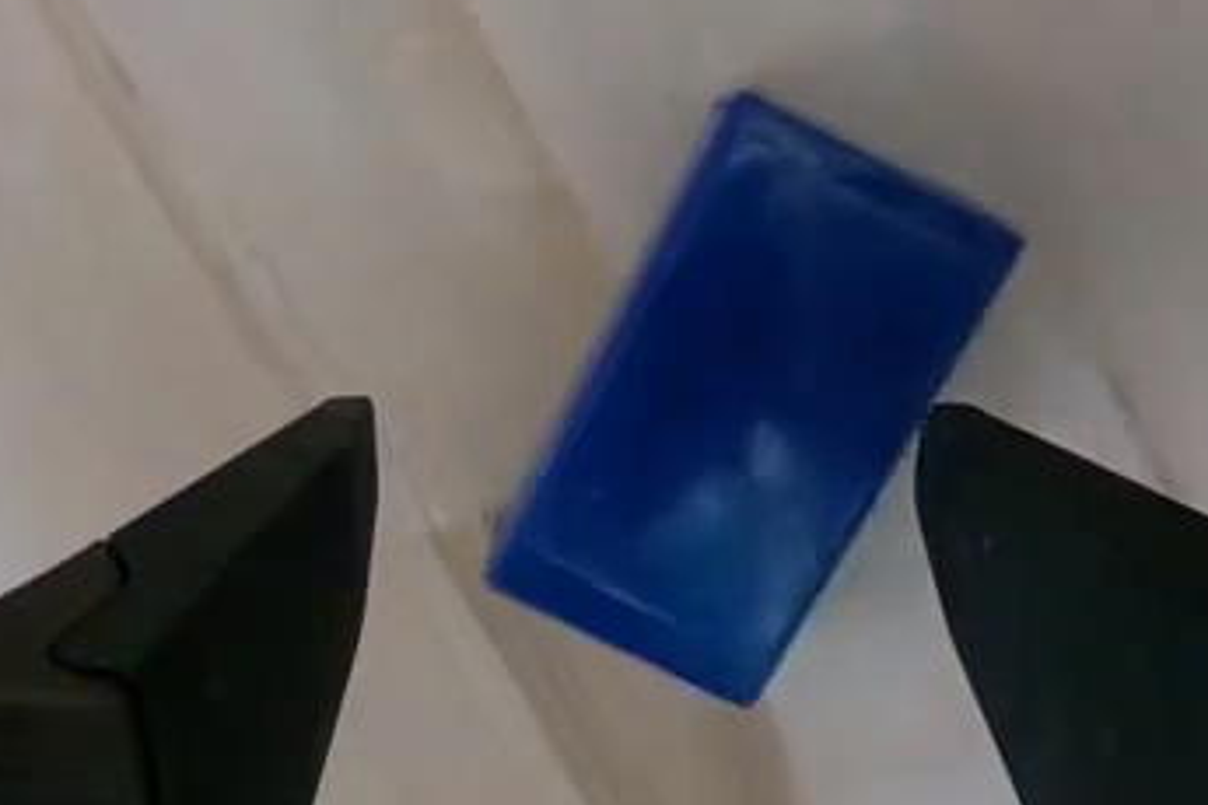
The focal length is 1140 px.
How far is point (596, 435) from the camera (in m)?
0.127
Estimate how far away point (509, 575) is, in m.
0.130
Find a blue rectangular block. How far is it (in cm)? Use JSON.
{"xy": [751, 393], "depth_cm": 12.5}
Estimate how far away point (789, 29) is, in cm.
13.3
